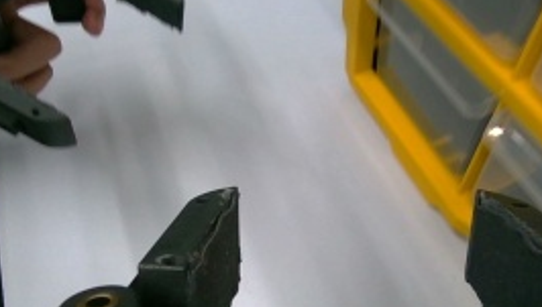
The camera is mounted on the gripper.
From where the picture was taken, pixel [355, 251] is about 28 cm away.
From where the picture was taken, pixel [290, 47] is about 39 cm away.
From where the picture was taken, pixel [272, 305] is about 26 cm away.
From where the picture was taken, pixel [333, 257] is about 28 cm away.
